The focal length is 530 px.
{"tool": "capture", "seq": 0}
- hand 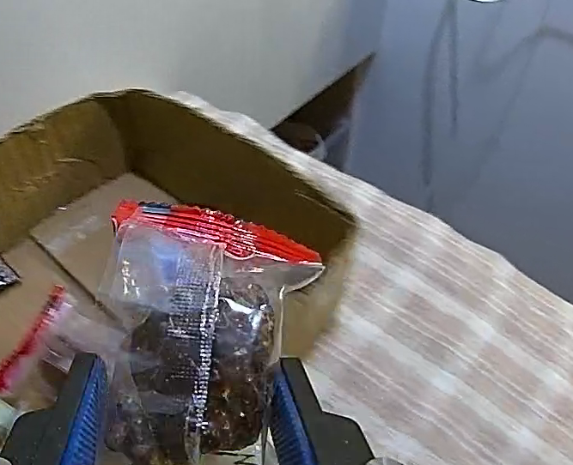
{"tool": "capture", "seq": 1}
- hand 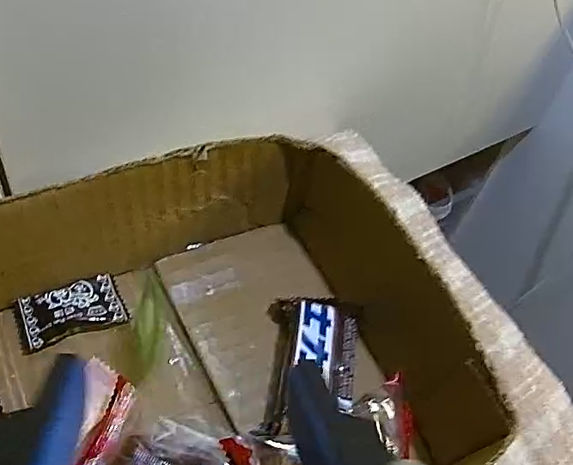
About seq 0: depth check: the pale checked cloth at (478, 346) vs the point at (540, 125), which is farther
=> The point at (540, 125)
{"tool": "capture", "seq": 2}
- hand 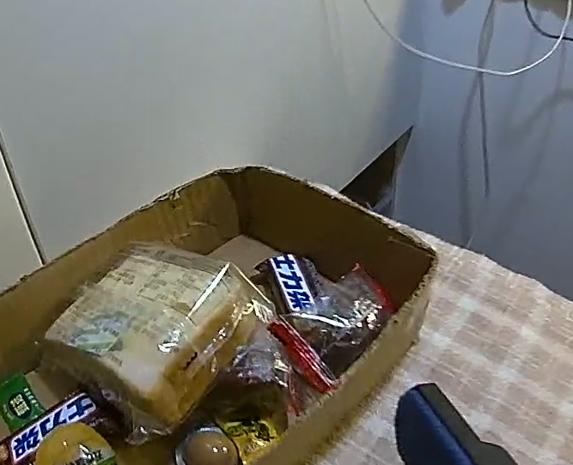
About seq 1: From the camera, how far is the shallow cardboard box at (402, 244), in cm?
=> 22.2 centimetres
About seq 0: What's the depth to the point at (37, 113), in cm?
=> 31.1 centimetres
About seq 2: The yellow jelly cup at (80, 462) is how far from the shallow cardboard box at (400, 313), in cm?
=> 17.1 centimetres
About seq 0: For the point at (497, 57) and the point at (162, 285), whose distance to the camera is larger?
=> The point at (497, 57)
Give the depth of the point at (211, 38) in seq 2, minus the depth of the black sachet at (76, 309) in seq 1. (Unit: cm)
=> 17.4 centimetres
